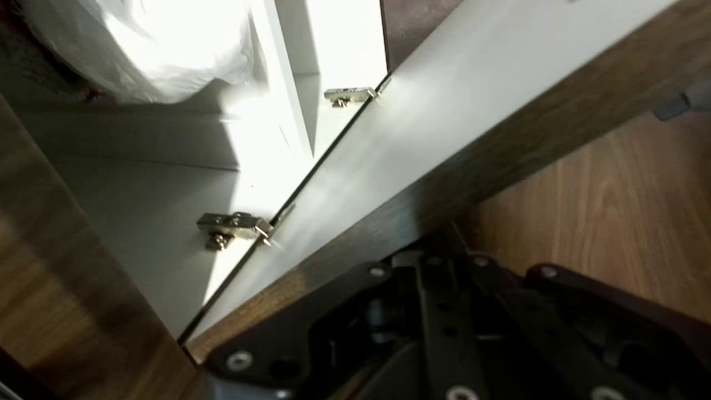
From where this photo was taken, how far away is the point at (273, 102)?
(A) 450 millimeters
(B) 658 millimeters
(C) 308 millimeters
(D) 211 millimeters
A

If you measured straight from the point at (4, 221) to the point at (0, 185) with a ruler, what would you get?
17 millimeters

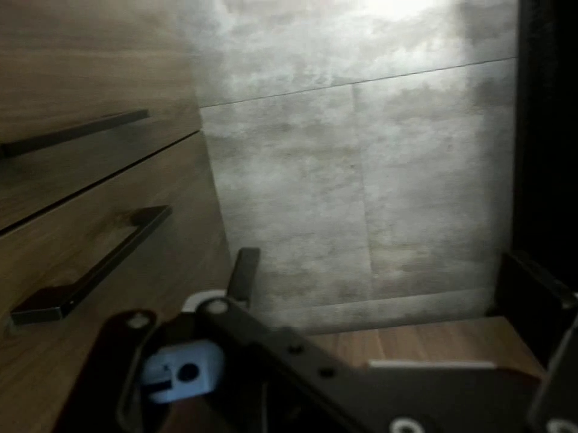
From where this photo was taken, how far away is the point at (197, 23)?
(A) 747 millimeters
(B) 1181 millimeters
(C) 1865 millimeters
A

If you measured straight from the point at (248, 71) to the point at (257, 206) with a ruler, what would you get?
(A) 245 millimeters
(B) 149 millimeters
A

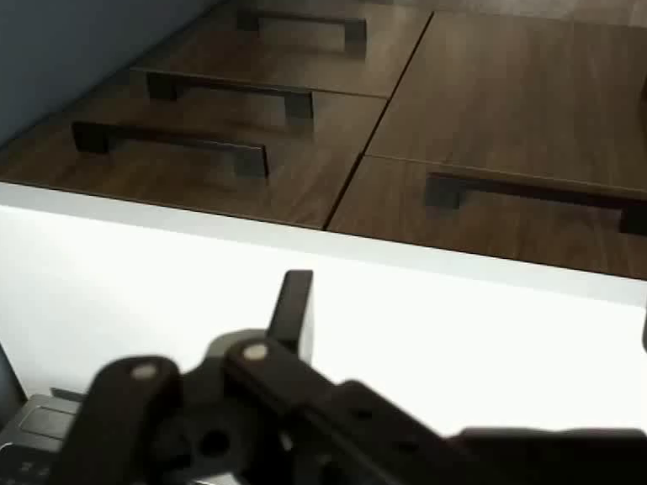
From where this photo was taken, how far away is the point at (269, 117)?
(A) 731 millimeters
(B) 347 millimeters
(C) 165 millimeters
A

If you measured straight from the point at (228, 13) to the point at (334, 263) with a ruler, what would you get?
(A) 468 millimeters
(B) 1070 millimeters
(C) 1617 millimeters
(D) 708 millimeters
D

